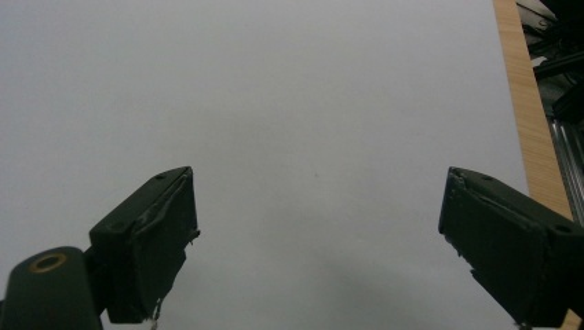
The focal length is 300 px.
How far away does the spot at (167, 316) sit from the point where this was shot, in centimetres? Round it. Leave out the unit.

12

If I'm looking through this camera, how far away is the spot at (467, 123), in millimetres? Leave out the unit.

191

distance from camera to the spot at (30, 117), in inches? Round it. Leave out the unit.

7

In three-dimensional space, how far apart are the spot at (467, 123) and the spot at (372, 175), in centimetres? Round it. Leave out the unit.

8

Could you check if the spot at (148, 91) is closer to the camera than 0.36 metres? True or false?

true

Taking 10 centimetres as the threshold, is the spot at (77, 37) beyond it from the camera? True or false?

true

